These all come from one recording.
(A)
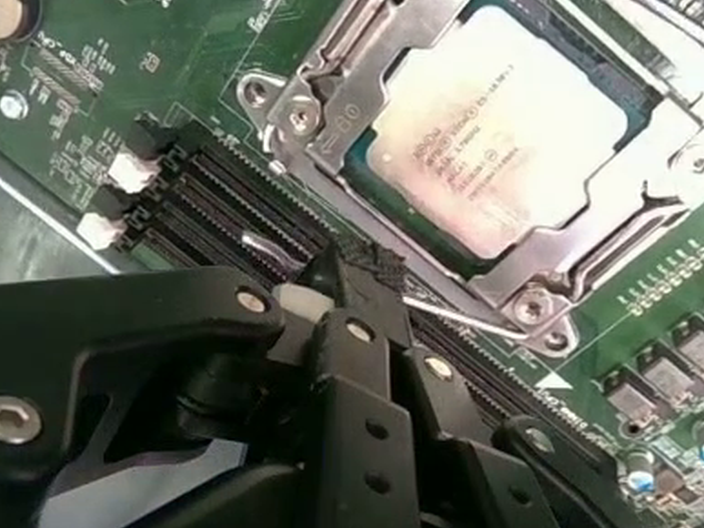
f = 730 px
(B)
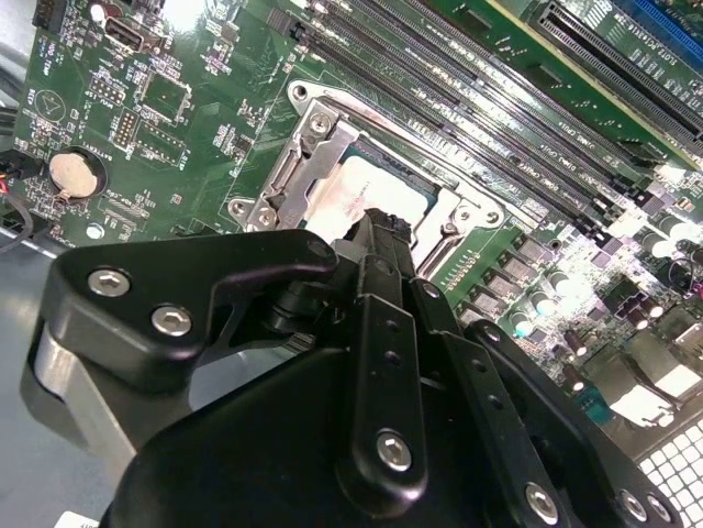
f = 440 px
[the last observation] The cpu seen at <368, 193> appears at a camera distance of 17.6 cm.
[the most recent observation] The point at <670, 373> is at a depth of 18.5 cm.
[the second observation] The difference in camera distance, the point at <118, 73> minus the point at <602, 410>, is -5.1 cm.
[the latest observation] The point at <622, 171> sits 17.0 cm from the camera.
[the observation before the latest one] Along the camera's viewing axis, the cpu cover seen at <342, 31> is 15.6 cm out.
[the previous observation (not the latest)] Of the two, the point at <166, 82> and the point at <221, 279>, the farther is the point at <166, 82>.
